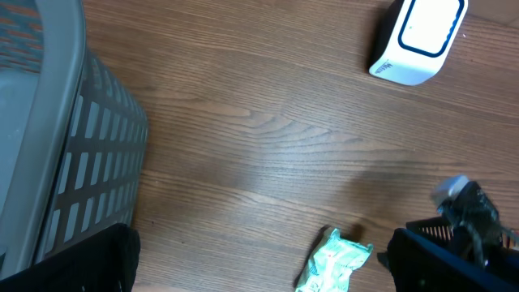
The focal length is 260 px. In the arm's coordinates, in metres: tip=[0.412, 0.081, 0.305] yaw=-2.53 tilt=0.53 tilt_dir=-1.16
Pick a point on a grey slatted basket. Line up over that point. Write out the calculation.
Grey slatted basket: at (47, 118)
Spot straight below the gripper: (236, 180)
Gap right in the picture ≈ -0.104 m
Gap up in the picture ≈ 0.050 m
Picture right, in the arm's axes = (cos(yaw), sin(yaw)) = (cos(-2.53), sin(-2.53)) = (-0.819, -0.574)
Picture up, in the arm's axes = (-sin(yaw), cos(yaw)) = (0.574, -0.819)
Move = gap right × picture right + gap up × picture up = -0.104 × (-0.819, -0.574) + 0.050 × (0.574, -0.819) = (0.114, 0.019) m
Goal = tip + move = (0.412, 0.081) + (0.114, 0.019) = (0.526, 0.100) m
Distance to move = √(0.114² + 0.019²) = 0.116 m
Lined up before the move (within 0.02 m)? 0.116 ≥ 0.02, so no
